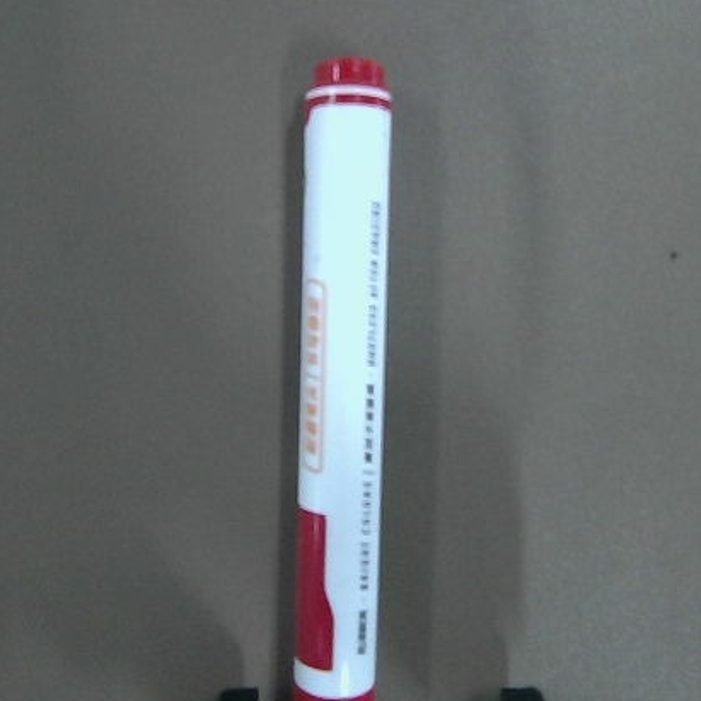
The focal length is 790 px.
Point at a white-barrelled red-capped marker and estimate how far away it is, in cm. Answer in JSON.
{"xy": [347, 132], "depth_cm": 13.6}
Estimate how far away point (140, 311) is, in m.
0.151
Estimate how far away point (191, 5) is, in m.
0.149
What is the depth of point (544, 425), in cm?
15.3
